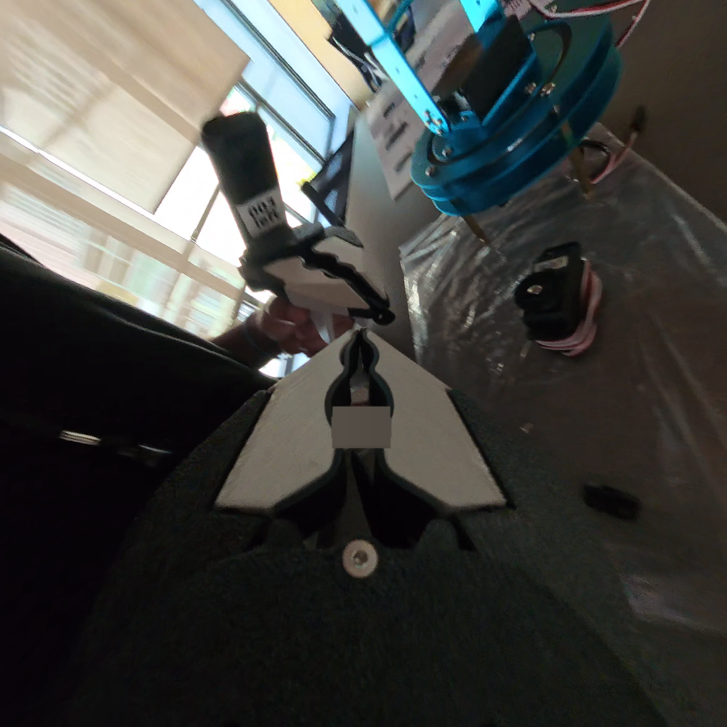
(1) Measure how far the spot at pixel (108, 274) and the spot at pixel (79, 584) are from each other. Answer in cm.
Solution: 215.9
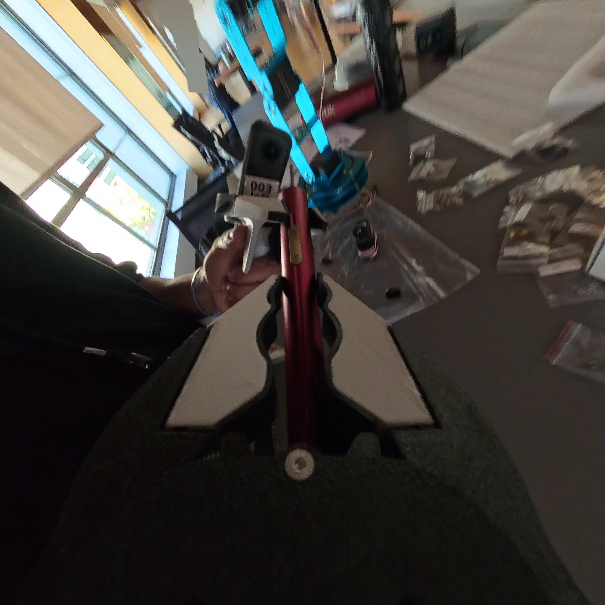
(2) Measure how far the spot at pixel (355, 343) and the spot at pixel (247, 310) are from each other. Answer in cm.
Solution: 4.5
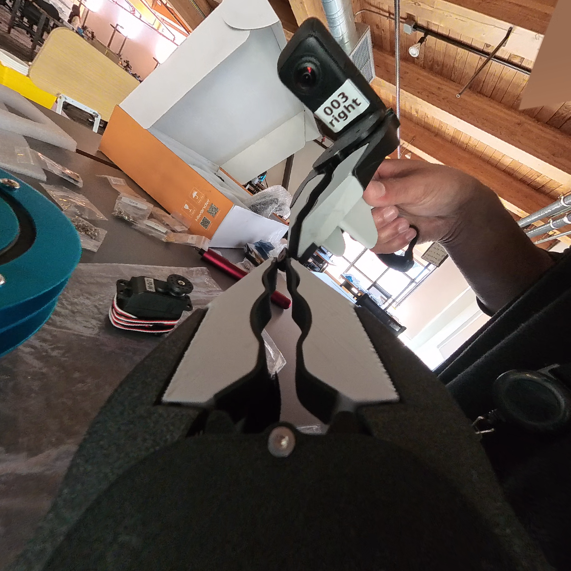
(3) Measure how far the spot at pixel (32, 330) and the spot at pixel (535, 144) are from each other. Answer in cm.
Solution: 406.0
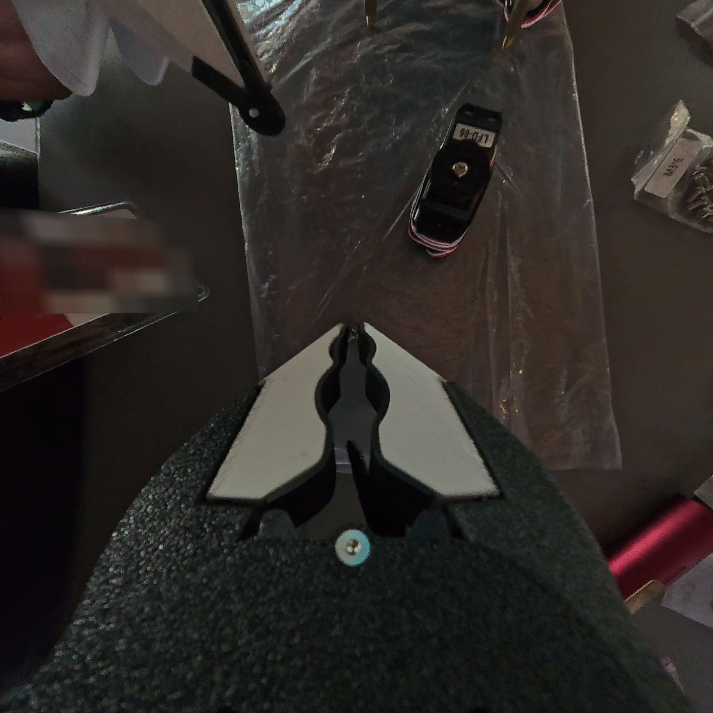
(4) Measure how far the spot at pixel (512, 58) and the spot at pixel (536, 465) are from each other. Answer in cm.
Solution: 19.8
